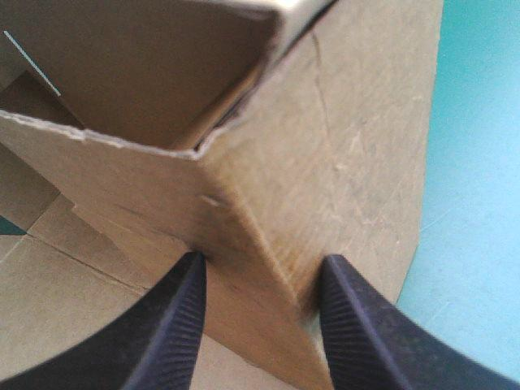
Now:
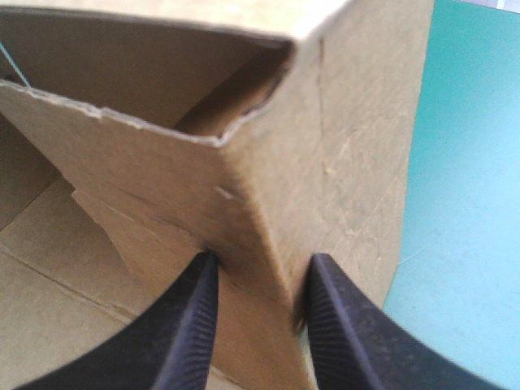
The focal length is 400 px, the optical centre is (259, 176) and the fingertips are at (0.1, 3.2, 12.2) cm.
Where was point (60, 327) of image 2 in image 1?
[95, 308]
